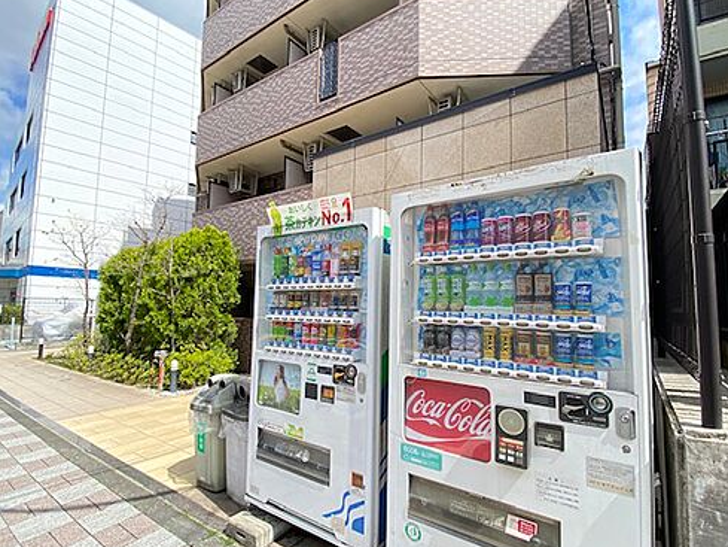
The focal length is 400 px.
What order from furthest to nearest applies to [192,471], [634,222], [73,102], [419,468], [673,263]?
[73,102], [192,471], [673,263], [419,468], [634,222]

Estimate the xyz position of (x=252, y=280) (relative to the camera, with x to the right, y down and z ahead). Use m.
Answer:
(-3.08, 0.22, 11.17)

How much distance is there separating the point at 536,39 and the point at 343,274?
5.05 metres

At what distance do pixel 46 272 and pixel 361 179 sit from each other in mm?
18829

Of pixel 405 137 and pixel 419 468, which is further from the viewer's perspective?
pixel 405 137

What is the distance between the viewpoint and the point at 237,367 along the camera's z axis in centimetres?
970

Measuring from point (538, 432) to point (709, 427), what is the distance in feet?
2.24

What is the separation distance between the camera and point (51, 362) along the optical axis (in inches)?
461

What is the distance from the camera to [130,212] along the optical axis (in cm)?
2083

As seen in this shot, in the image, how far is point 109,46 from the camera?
20606mm

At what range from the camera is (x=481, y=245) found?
240cm

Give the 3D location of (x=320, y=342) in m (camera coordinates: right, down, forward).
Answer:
(-0.34, 0.54, 3.16)

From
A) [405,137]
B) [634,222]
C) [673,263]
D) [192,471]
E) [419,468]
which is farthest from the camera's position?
[405,137]

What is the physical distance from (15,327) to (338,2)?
19200 millimetres

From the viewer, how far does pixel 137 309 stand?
10020 mm

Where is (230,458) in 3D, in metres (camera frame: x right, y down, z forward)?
(-1.24, 1.72, 3.72)

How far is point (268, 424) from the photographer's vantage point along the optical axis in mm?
3238

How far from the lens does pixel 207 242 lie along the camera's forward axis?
9.35 meters

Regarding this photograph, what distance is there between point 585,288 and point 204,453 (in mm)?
3654

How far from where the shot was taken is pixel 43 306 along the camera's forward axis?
18.6 metres

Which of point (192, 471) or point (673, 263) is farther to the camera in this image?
point (192, 471)

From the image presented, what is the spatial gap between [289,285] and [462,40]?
5007mm

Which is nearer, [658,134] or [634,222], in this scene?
[634,222]
